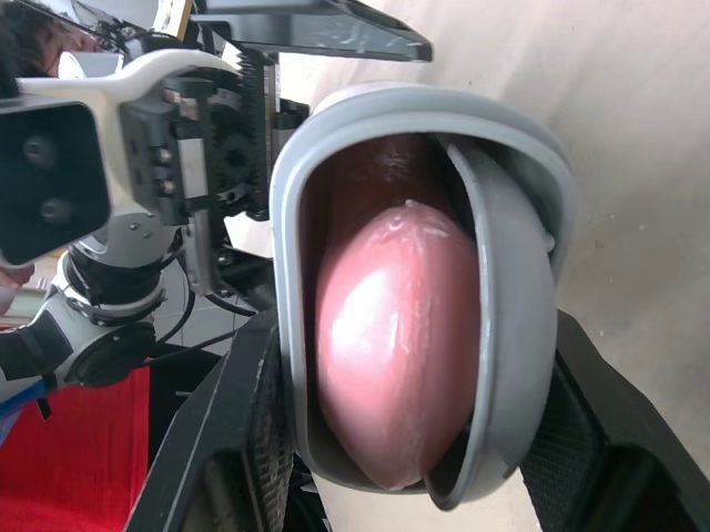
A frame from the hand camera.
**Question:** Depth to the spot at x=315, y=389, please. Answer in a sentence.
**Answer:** Measured from the camera, the spot at x=315, y=389 is 69 millimeters away.

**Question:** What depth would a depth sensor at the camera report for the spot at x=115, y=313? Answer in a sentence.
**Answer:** Along the camera's viewing axis, the spot at x=115, y=313 is 314 millimeters out.

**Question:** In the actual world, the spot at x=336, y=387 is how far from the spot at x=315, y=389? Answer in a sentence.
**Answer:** The spot at x=315, y=389 lies at a distance from the spot at x=336, y=387 of about 9 millimeters.

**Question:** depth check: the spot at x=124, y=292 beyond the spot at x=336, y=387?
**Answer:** Yes

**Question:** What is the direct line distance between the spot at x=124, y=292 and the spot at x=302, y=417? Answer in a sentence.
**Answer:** The 3D distance between the spot at x=124, y=292 and the spot at x=302, y=417 comes to 275 millimeters.

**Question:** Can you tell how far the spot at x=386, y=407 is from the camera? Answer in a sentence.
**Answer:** The camera depth at the spot at x=386, y=407 is 57 millimeters.

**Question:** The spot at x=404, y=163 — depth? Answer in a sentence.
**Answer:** The photo places the spot at x=404, y=163 at a depth of 72 millimeters.

